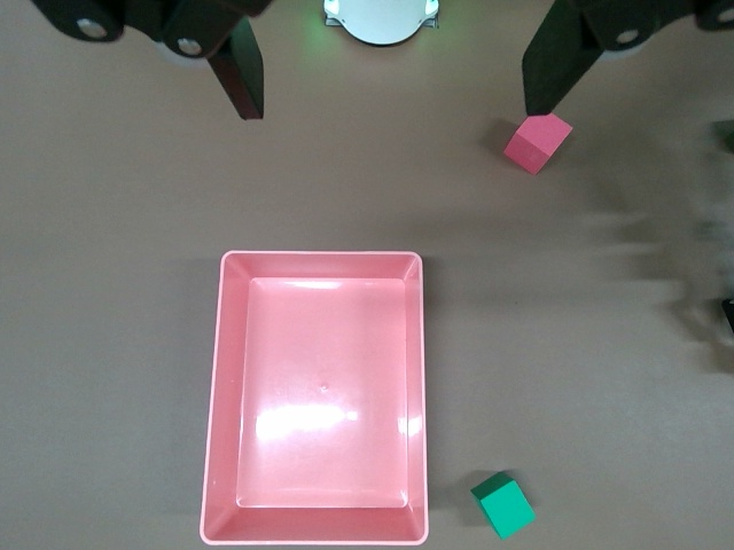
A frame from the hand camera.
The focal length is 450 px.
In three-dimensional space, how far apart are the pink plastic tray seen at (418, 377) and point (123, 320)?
~414 mm.
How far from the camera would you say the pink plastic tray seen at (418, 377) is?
~525 mm.
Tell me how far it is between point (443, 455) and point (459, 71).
~587 mm.
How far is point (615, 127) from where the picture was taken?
~698 mm.
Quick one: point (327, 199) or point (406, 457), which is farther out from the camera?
Point (327, 199).
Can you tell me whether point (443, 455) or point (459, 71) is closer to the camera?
Point (443, 455).
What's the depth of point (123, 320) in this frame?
~615 mm.
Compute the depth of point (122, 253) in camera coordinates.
~638 mm.
